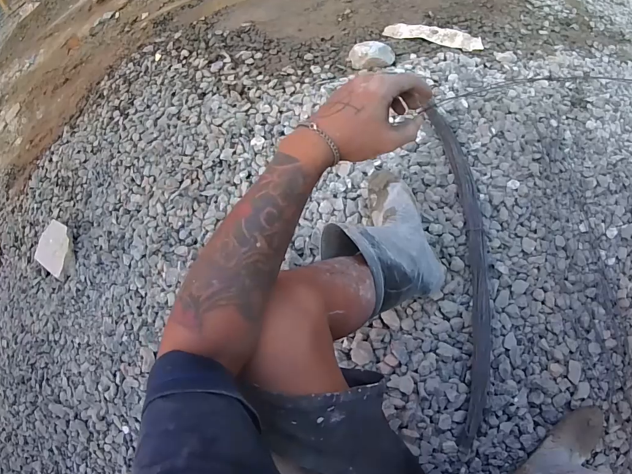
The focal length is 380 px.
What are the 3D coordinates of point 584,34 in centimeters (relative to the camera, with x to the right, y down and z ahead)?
(90.3, -71.1, 92.0)

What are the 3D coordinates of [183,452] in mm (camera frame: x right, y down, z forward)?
(-88, 133, 197)

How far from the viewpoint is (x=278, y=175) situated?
0.306 metres

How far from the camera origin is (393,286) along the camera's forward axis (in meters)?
0.533

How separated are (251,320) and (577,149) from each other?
0.882 m

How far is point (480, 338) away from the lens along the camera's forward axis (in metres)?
0.595

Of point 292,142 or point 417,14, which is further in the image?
point 417,14

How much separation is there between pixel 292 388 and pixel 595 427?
572 mm

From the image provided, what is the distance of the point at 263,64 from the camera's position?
1.158 metres

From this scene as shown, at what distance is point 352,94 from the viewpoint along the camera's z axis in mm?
320

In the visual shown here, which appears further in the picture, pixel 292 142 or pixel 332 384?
pixel 332 384

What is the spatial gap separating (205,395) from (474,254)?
57.5 centimetres

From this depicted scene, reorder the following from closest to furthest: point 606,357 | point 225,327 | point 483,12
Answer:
point 225,327 < point 606,357 < point 483,12

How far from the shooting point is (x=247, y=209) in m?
0.304

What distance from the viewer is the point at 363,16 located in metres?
1.164

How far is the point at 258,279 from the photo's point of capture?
29.5 cm

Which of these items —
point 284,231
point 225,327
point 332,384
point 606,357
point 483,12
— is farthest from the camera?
point 483,12

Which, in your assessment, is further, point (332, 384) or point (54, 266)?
point (54, 266)

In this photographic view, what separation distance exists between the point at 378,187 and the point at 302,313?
42.8 centimetres

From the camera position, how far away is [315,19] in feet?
3.987

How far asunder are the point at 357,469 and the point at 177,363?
228 mm

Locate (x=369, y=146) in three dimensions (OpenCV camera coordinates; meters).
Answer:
(0.046, -0.080, 0.321)

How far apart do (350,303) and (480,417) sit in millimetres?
355
